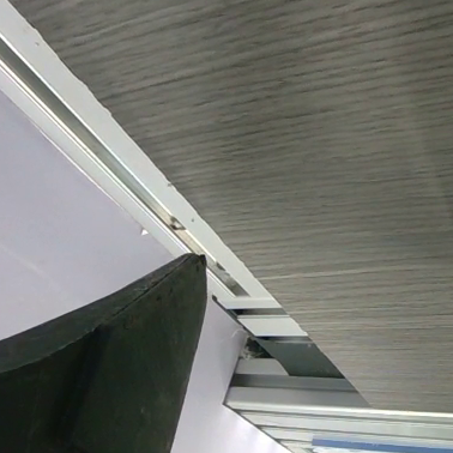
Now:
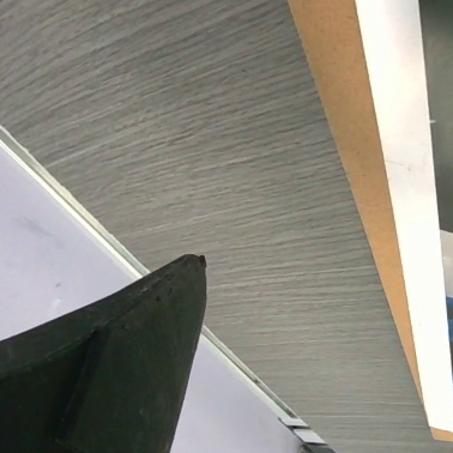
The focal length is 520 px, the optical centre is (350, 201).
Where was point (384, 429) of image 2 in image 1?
[430, 293]
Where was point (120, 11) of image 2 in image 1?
out of view
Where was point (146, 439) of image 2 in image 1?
on the gripper
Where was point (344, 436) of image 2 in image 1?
[341, 315]
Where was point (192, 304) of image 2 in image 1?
on the gripper
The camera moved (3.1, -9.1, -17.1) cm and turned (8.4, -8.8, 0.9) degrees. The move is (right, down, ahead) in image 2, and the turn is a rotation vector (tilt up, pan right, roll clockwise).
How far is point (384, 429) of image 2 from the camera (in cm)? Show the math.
Same point in image 1: (430, 293)
Lens distortion: small
With the camera's turn undone = (430, 293) rotated by (-8.4, 8.8, -0.9) degrees = (522, 378)
Disparity in x = 522 - 384 = 138 px
Pixels from centre = 522 - 350 = 172 px
Depth = (focal length × move right - pixels from centre × move ahead) / disparity = (520 × 3.1 - 172 × (-17.1)) / 138 = (1612 - (-2941.2)) / 138 = 4553.2 / 138 = 33.0 cm
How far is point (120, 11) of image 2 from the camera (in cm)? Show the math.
Same point in image 1: out of view, so can't triangulate
Depth by eye ≈ 16.1 cm
